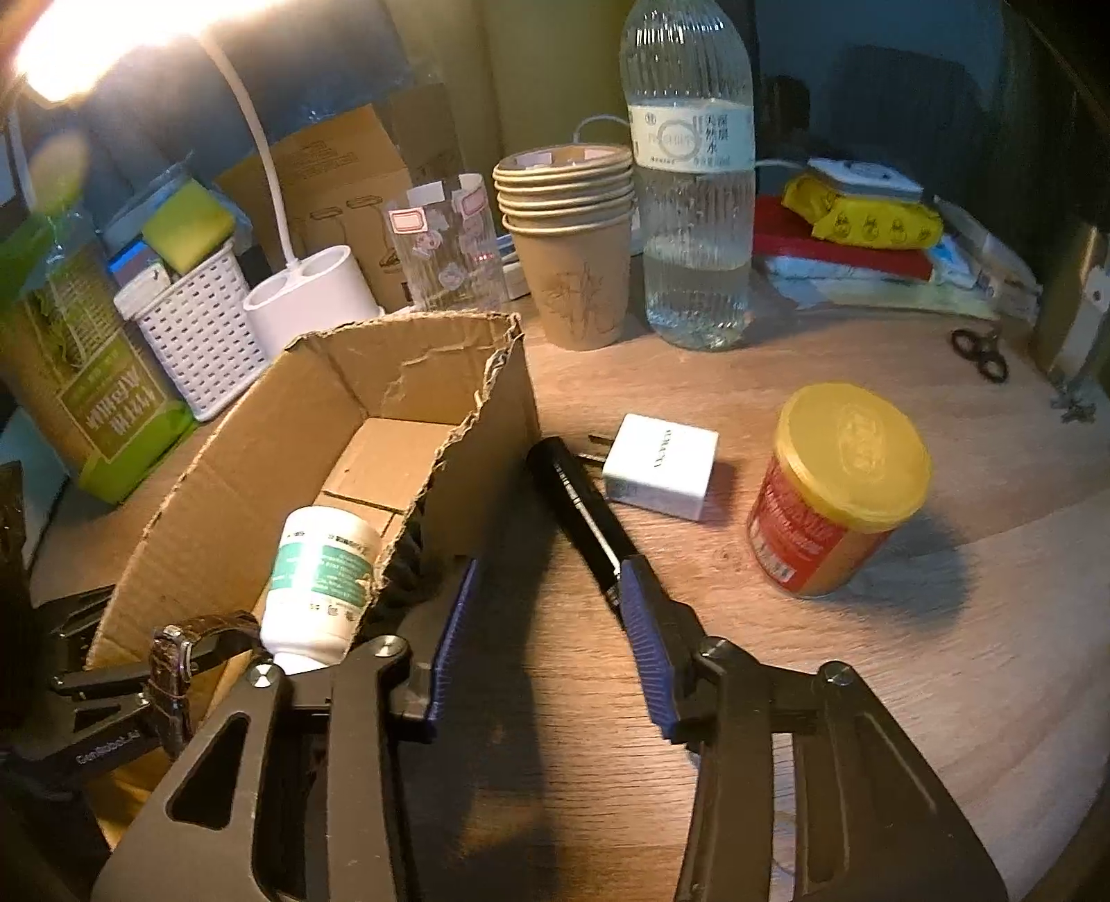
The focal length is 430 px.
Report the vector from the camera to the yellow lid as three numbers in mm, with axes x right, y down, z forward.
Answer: [91, 1, 104]
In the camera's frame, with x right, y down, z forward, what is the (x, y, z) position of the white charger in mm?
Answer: [43, 5, 164]
